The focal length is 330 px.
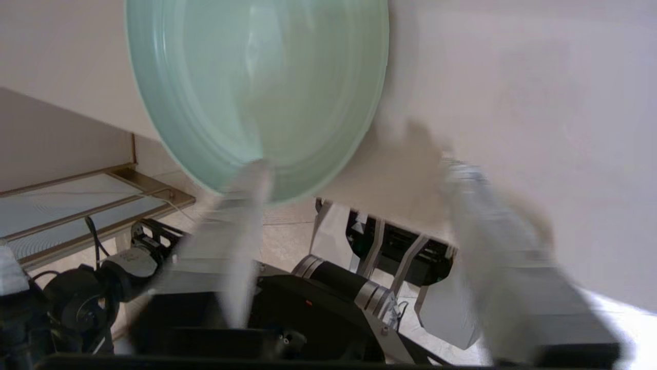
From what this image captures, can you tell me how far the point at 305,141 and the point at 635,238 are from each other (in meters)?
0.170

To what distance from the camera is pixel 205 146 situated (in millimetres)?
241

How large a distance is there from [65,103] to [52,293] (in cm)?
34.3

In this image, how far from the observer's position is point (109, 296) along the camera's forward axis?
54.0 cm

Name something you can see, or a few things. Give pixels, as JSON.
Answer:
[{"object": "plate", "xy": [257, 92]}]

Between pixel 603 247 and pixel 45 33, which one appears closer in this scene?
pixel 603 247

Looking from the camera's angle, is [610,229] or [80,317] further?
[80,317]

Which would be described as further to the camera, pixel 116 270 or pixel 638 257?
pixel 116 270

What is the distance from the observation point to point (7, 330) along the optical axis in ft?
1.441

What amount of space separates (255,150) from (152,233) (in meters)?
0.527

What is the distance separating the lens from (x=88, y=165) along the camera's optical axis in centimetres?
184.5

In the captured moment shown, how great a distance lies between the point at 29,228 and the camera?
4.769 ft

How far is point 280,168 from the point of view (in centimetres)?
21.7

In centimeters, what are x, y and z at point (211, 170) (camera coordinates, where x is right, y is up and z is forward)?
(-8.6, 1.1, 23.4)

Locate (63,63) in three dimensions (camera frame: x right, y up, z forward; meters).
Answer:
(-0.262, 0.119, 0.317)

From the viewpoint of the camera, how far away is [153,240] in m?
0.632

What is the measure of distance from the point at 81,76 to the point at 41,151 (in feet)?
6.145

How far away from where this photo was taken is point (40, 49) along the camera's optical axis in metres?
0.332
